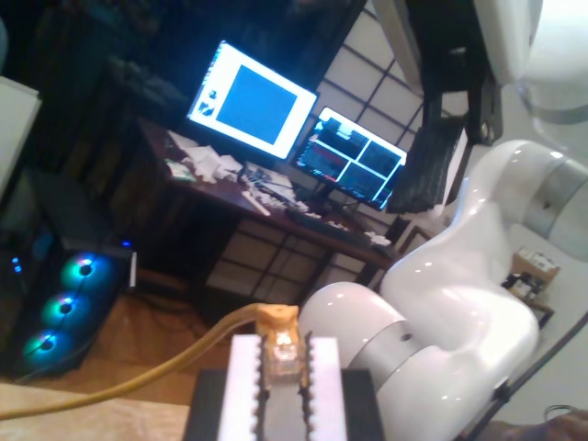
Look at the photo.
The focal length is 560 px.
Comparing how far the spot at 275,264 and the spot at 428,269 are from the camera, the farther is the spot at 275,264.
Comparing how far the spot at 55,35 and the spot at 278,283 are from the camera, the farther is the spot at 278,283.
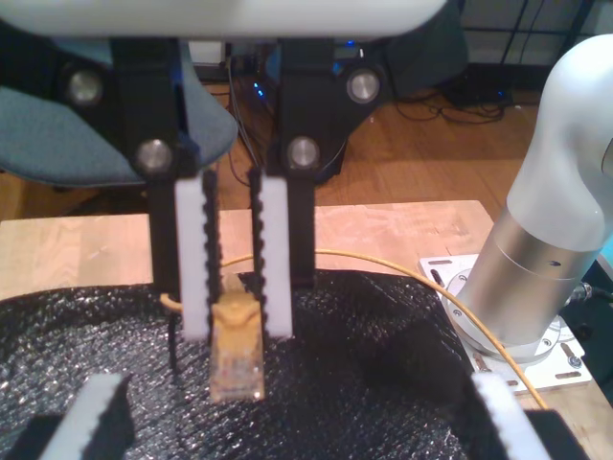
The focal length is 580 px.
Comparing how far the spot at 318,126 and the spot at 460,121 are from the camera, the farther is the spot at 460,121.
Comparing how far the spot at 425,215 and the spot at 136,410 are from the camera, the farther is the spot at 425,215.
